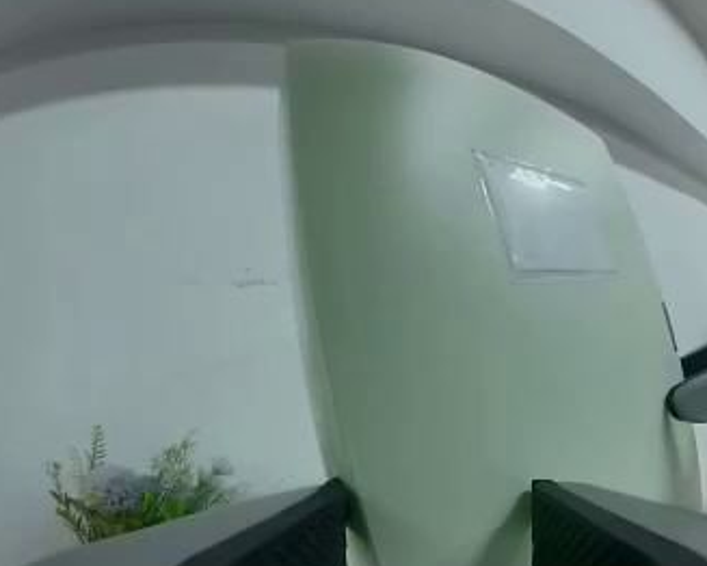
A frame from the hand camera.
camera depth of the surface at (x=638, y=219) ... 65.5 cm
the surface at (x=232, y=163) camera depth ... 41.8 cm
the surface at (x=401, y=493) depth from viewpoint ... 9.1 cm
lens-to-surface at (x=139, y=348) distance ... 34.3 cm
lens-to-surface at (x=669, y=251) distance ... 68.1 cm
